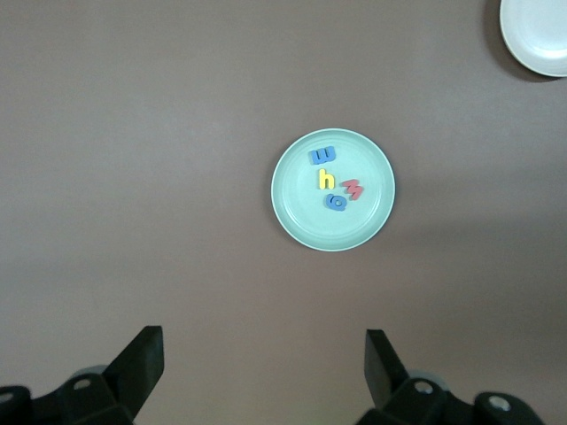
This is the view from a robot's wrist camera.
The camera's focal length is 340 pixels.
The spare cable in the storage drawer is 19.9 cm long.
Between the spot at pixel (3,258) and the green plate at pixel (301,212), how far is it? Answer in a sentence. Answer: Going straight from the green plate at pixel (301,212) to the spot at pixel (3,258) covers 0.554 metres.
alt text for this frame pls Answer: A top-down view of a turquoise plate holding a few colorful toy letters, with dark gripper fingers at the bottom edge.
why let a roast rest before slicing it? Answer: So it keeps more of its juices
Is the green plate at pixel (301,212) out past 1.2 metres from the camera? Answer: no
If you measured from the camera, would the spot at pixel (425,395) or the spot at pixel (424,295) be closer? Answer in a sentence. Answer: For the spot at pixel (425,395) versus the spot at pixel (424,295), closer to the camera is the spot at pixel (425,395).
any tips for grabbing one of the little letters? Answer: Pinch gently by its edges, avoiding neighboring letters
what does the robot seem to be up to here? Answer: Probably picking or placing small letters
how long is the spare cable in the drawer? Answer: The spare cable is 19.9 cm long.
